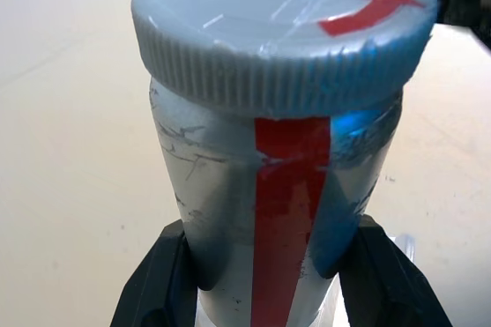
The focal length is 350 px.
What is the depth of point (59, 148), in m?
0.309
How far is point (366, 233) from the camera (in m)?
0.101
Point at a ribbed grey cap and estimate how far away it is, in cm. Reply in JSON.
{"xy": [283, 40], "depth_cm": 5.4}
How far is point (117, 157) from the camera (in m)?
0.306
